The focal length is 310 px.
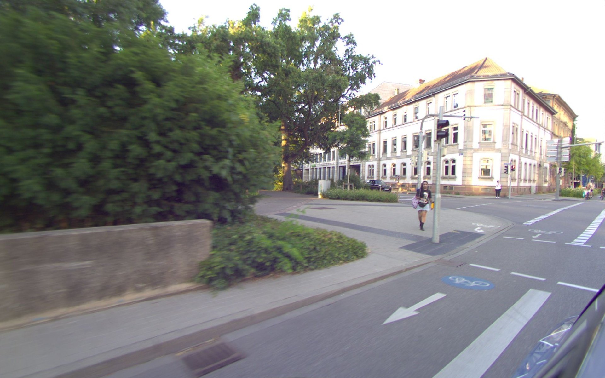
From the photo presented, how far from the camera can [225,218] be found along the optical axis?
608 cm

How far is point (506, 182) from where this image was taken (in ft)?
107

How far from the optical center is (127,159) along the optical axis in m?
4.16

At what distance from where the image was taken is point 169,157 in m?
4.43

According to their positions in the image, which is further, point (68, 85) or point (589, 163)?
point (589, 163)

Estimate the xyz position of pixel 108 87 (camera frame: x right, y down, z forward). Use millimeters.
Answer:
(-2473, -1228, 4083)

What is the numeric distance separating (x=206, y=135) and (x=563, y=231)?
37.0ft

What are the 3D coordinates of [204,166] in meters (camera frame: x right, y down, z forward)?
(-1.42, -0.28, 4.76)

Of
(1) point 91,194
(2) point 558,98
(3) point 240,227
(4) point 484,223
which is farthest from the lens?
(2) point 558,98

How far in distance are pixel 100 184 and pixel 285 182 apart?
103 ft

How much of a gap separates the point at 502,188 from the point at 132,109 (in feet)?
114

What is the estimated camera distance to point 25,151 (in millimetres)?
3566

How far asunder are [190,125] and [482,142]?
118ft

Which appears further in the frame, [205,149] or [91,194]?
[205,149]

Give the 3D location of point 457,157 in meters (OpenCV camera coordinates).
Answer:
(17.96, -3.02, 35.32)

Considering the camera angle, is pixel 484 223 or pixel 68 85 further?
pixel 484 223

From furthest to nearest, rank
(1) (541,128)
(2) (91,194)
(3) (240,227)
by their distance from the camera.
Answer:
(1) (541,128) > (3) (240,227) > (2) (91,194)

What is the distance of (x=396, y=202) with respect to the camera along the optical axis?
19598mm

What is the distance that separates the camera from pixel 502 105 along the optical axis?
32658 millimetres

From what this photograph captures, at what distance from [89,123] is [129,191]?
0.97m

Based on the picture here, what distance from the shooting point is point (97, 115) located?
4143 mm

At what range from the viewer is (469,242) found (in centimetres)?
820

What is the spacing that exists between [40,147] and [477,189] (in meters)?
37.2
